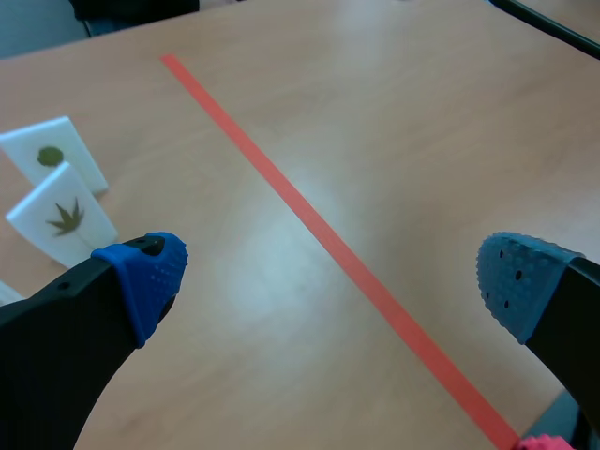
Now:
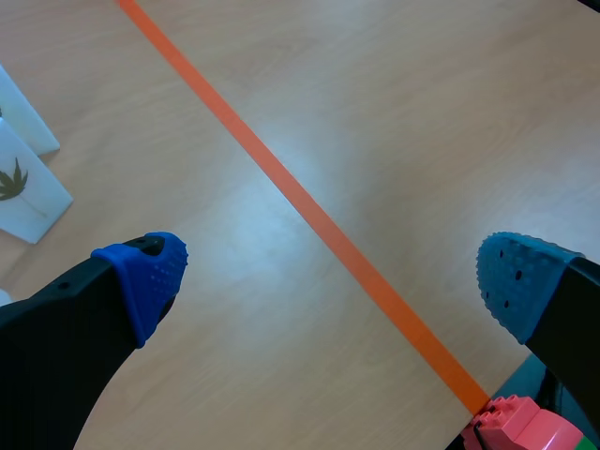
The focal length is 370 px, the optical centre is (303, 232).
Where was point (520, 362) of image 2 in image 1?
[550, 403]
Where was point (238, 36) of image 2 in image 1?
[269, 87]
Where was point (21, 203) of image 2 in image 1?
[76, 239]
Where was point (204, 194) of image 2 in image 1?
[237, 231]
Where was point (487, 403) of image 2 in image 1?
[518, 443]
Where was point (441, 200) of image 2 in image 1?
[463, 238]
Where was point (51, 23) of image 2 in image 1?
[106, 80]
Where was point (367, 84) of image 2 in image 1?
[389, 130]
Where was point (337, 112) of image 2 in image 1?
[361, 155]
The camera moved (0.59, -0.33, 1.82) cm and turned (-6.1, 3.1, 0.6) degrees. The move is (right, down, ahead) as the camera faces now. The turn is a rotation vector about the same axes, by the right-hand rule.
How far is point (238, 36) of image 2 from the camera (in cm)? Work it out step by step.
Same point in image 1: (269, 87)
Lens distortion: small
Corrected for the turn = (269, 87) rotated by (6.1, -3.1, -0.6) degrees = (245, 39)
Shift in x = 245 − 238 = 7 px, too small to triangulate
Depth by eye ≈ 45.5 cm
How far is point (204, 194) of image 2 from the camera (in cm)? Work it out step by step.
Same point in image 1: (237, 231)
Lens distortion: small
Corrected for the turn = (237, 231) rotated by (6.1, -3.1, -0.6) degrees = (215, 192)
Shift in x = 215 − 204 = 11 px
Pixels from centre = 215 − 303 = -88 px
Depth = (focal length × move right − pixels from centre × move ahead) / shift = (370 × 0.59 − (-88) × 1.82) / 11 = (218.3 − (-160.16)) / 11 = 378.46 / 11 = 34.4 cm
